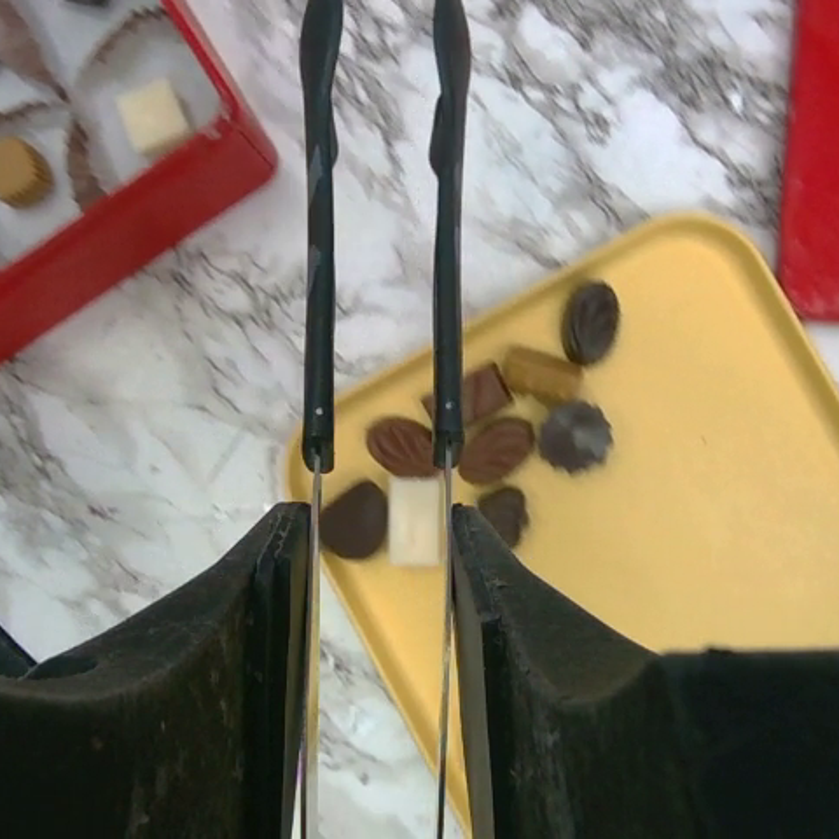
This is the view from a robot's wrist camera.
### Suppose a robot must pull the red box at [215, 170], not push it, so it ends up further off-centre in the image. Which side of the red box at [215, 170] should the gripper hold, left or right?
left

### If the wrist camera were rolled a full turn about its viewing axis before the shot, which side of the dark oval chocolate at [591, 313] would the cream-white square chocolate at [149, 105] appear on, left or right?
left

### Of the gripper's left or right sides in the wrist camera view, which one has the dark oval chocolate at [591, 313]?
right

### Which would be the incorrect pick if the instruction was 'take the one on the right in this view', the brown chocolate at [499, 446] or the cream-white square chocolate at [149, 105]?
the cream-white square chocolate

